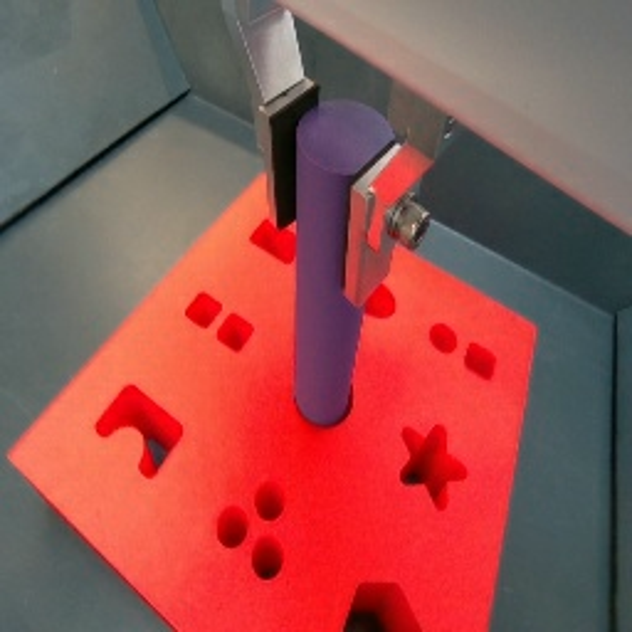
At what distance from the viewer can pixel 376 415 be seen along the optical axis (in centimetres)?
22.0

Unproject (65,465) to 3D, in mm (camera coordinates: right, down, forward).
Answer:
(-122, 56, 191)

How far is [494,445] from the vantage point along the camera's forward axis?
0.217m

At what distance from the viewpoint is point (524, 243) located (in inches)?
14.29

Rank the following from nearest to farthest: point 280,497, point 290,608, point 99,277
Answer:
point 290,608 < point 280,497 < point 99,277

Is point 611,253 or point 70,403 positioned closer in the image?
point 70,403

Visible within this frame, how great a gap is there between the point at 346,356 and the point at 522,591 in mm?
161

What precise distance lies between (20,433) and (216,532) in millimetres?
159

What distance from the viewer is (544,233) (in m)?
0.352

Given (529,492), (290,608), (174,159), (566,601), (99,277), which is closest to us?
(290,608)

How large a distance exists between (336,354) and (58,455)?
147 millimetres

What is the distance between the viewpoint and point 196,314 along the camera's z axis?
10.07 inches

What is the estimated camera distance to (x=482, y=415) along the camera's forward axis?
0.226 metres

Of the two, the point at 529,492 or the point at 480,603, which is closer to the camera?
the point at 480,603

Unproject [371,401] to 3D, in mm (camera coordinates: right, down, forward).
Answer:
(36, 37, 224)

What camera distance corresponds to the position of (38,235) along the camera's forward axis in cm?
33.7

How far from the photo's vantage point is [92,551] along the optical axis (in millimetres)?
217

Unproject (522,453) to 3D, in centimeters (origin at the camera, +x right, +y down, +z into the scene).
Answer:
(15.2, 7.3, 27.2)

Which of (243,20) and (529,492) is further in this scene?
(529,492)

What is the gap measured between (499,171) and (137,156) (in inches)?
14.26

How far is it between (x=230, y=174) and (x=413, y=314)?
0.237 metres

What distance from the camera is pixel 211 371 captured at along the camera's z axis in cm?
22.5

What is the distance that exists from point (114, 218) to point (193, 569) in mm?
271
